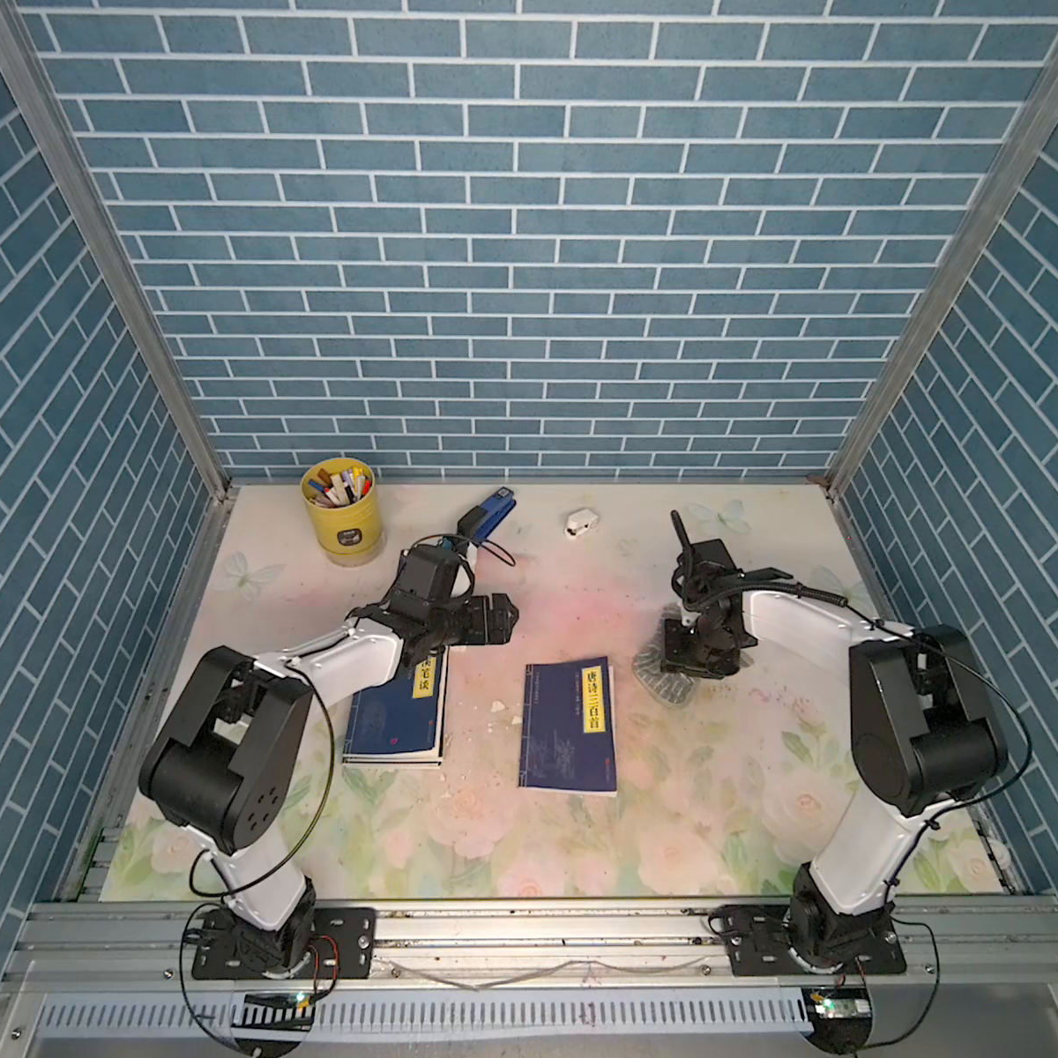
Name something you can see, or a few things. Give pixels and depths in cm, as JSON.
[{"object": "aluminium base rail", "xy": [54, 944], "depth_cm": 76.9}, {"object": "yellow pen cup", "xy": [339, 494], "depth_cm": 105.0}, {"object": "small white stapler", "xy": [578, 522], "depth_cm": 113.5}, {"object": "white cable duct", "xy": [686, 1010], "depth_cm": 71.6}]
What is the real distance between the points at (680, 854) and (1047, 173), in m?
0.96
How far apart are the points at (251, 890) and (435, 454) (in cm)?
80.8
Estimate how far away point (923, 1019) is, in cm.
70.5
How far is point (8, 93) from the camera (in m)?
0.74
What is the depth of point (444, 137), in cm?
81.3
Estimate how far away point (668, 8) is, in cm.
71.4
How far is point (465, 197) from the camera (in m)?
0.87
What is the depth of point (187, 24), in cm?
72.6
